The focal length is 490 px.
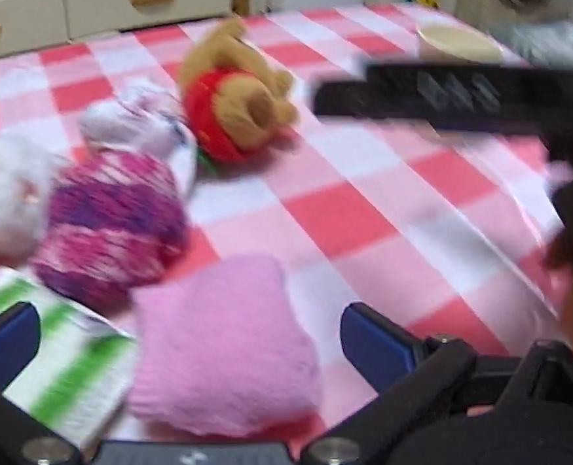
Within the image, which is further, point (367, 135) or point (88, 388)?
point (367, 135)

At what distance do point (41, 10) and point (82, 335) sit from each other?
124.5cm

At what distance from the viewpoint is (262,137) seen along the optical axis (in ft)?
0.965

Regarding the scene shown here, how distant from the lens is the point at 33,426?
6.3 cm

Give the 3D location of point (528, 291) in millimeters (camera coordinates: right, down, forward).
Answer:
(145, 36, 264)

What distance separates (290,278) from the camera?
0.251 metres

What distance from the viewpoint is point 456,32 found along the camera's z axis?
1.156 feet

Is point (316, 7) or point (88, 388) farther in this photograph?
point (316, 7)

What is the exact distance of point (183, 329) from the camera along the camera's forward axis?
0.567ft

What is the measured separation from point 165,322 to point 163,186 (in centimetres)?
7.9

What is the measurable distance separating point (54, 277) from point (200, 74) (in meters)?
0.165

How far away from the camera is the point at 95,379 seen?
0.570 ft

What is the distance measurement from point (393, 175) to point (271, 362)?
20.4 cm

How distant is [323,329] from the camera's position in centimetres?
23.0

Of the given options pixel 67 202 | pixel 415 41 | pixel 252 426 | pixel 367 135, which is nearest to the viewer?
pixel 252 426

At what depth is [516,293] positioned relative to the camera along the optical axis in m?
0.261

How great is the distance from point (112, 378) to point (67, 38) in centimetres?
128.2

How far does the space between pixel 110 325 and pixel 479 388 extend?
0.499 ft

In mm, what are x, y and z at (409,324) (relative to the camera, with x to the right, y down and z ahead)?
(63, 46, 238)

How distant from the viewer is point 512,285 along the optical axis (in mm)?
266

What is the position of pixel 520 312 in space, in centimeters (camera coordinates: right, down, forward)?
(13.3, 4.6, 25.1)

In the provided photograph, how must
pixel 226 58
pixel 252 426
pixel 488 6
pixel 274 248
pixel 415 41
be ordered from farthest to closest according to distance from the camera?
pixel 488 6, pixel 415 41, pixel 226 58, pixel 274 248, pixel 252 426

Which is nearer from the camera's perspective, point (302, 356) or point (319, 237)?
point (302, 356)
